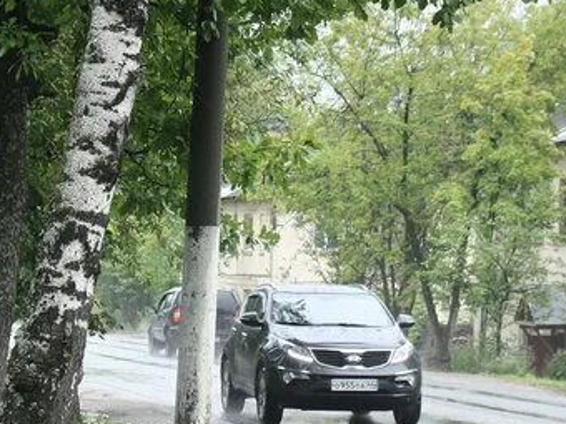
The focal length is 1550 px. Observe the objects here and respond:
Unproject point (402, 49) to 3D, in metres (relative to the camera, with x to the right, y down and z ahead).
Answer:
(3.76, -5.19, 50.23)

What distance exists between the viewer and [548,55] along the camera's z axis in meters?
51.7

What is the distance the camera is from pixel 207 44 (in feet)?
39.3

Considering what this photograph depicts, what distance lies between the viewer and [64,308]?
815 centimetres

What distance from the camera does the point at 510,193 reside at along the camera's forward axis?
4806 cm

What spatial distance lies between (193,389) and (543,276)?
117 ft

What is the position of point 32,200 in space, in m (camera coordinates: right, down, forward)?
(-2.55, -0.12, 15.63)

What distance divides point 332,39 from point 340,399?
1224 inches

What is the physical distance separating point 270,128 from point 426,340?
111ft

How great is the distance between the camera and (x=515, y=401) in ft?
89.3

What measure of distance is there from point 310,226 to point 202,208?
44213 millimetres

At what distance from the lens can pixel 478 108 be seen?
47430 millimetres

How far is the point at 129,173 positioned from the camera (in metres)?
14.8

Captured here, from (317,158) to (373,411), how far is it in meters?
27.1

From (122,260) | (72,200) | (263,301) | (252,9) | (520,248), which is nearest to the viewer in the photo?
(72,200)

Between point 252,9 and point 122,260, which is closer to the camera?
point 252,9

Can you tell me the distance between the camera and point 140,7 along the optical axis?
8.34 meters

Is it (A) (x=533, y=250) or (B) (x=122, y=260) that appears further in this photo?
(A) (x=533, y=250)

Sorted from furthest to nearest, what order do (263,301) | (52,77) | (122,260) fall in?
(263,301) → (122,260) → (52,77)

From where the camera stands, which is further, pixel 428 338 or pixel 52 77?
pixel 428 338

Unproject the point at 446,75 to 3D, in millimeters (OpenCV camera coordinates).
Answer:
(5106, -4263, 49463)

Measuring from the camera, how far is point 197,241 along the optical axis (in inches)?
466

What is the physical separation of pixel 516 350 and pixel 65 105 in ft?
122
